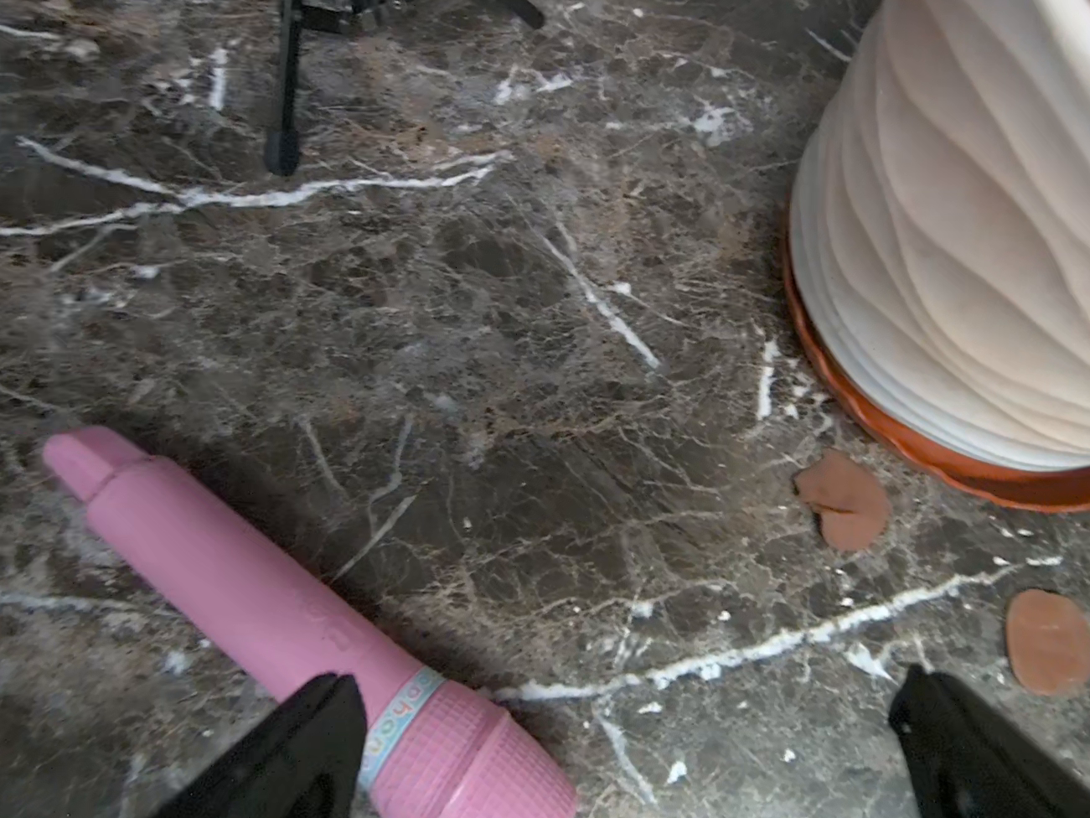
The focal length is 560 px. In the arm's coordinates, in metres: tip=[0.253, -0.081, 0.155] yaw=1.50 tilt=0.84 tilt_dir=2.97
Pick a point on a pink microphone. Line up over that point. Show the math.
Pink microphone: pixel (472, 797)
Spot straight below the gripper: (590, 645)
Offset right in the image ≈ -0.036 m
Offset up in the image ≈ -0.038 m
Image right, in the arm's axes = (cos(yaw), sin(yaw)) = (cos(1.50), sin(1.50)) = (0.071, 0.997)
Image up, in the arm's axes = (-sin(yaw), cos(yaw)) = (-0.997, 0.071)
Move = offset right × image right + offset up × image up = -0.036 × (0.071, 0.997) + (-0.038) × (-0.997, 0.071) = (0.035, -0.039) m
Target = tip + move = (0.253, -0.081) + (0.035, -0.039) = (0.288, -0.120) m
Length of the move = √(0.035² + (-0.039)²) = 0.052 m
Lined up before moving (within 0.02 m)? 0.052 ≥ 0.02, so no
